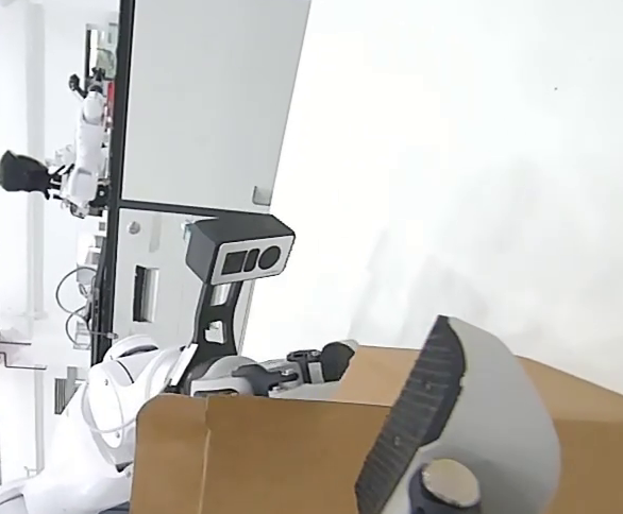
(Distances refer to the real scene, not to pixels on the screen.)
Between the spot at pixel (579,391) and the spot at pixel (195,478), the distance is 14.9 cm.
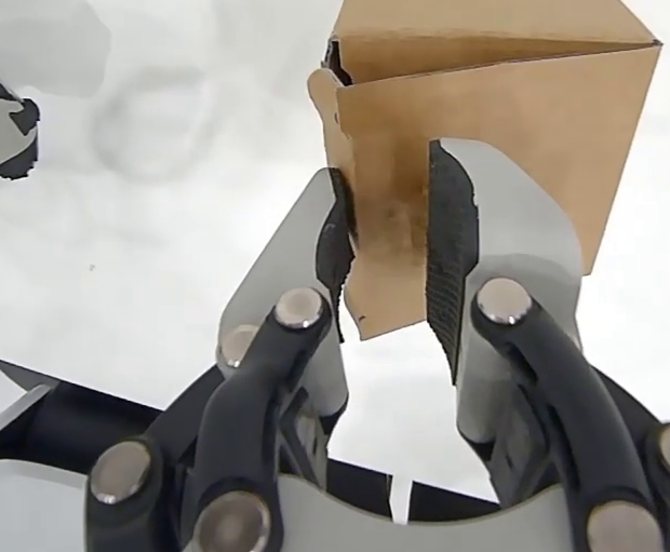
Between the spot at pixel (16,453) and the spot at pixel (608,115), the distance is 75.2 cm.
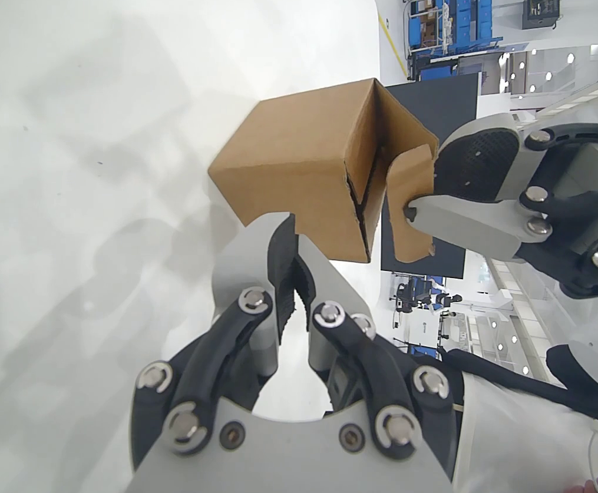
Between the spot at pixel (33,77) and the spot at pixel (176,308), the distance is 11.4 cm.
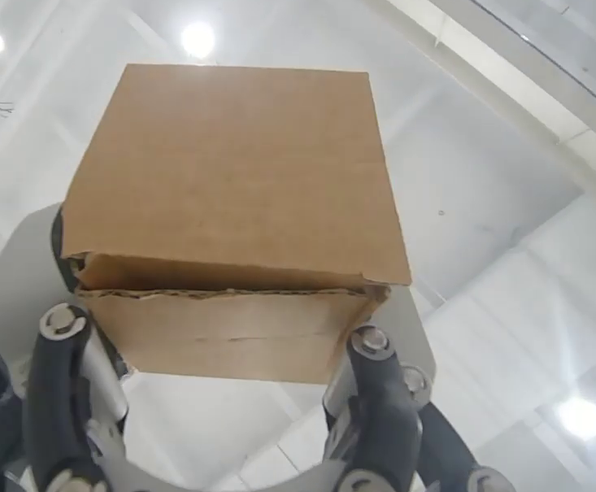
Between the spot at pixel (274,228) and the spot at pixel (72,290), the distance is 5.1 cm.
